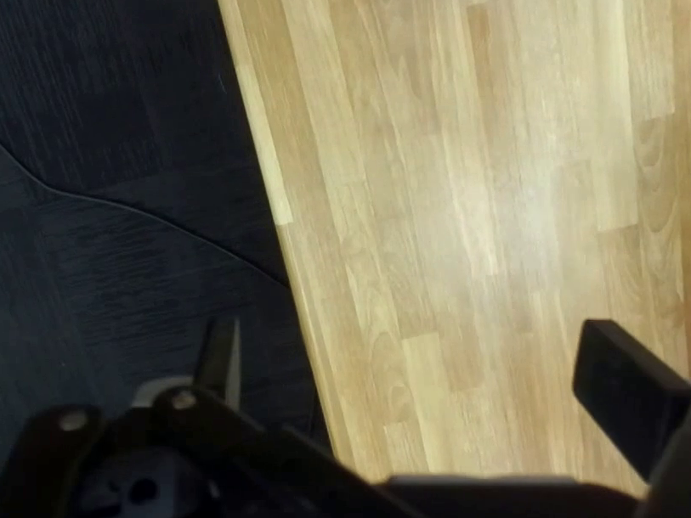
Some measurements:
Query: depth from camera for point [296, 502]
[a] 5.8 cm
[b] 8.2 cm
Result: b
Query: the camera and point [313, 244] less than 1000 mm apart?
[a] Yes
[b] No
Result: a
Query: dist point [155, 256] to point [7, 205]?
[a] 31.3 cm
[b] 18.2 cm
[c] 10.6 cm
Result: a
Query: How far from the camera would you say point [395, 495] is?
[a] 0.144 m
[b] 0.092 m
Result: b
